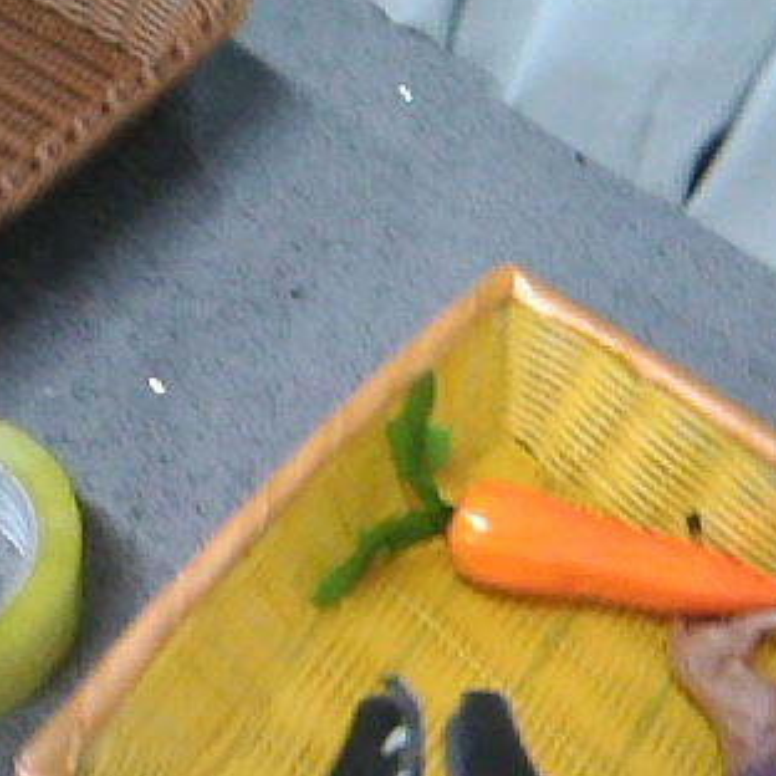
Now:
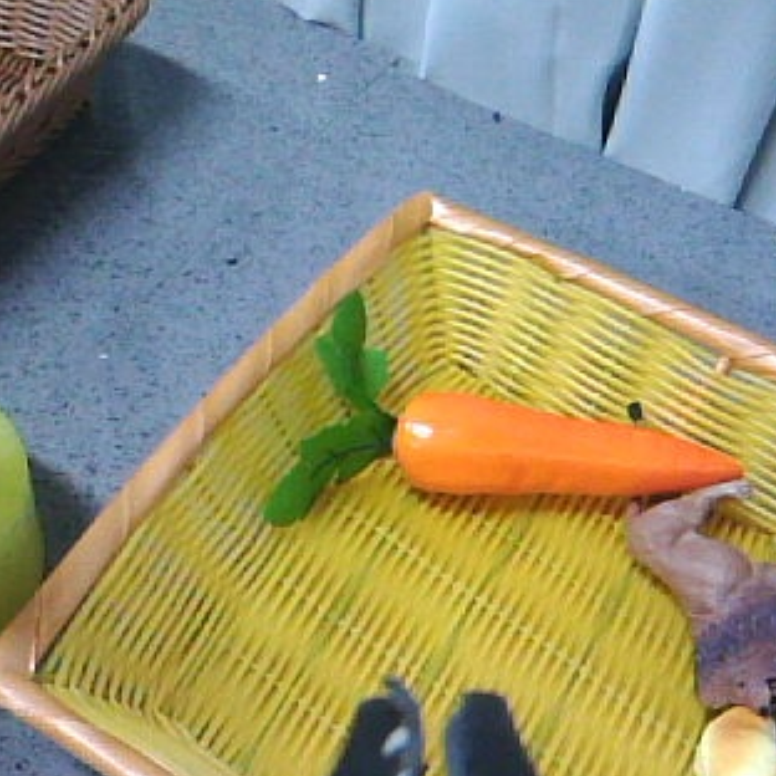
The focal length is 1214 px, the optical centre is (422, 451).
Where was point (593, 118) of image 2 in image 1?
[681, 174]
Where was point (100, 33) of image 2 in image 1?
[192, 42]
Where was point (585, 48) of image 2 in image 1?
[689, 111]
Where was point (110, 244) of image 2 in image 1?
[173, 260]
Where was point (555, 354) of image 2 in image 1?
[619, 449]
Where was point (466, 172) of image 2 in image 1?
[542, 218]
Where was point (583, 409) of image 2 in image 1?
[640, 508]
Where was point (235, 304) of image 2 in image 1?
[294, 342]
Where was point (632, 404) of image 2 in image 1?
[692, 514]
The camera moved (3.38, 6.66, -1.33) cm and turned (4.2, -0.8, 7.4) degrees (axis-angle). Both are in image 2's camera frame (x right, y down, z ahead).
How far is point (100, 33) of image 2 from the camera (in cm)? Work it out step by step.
Same point in image 1: (192, 42)
Lens distortion: small
Without the rotation = (192, 42) rotated by (-4.2, 0.8, -7.4) degrees = (170, 170)
Shift in y = 170 − 33 = 137 px
Pixels from centre = 170 − 451 = -281 px
Depth = (focal length × move down − pixels from centre × move ahead) / shift = (1214 × 6.66 − (-281) × (-1.33)) / 137 = (8085.24 − 373.73) / 137 = 7711.51 / 137 = 56.3 cm
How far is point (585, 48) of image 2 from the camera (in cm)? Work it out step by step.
Same point in image 1: (689, 111)
Lens distortion: small
Without the rotation = (689, 111) rotated by (-4.2, 0.8, -7.4) degrees = (662, 172)
Shift in y = 172 − 48 = 124 px
Pixels from centre = 172 − 451 = -279 px
Depth = (focal length × move down − pixels from centre × move ahead) / shift = (1214 × 6.66 − (-279) × (-1.33)) / 124 = (8085.24 − 371.07) / 124 = 7714.17 / 124 = 62.2 cm
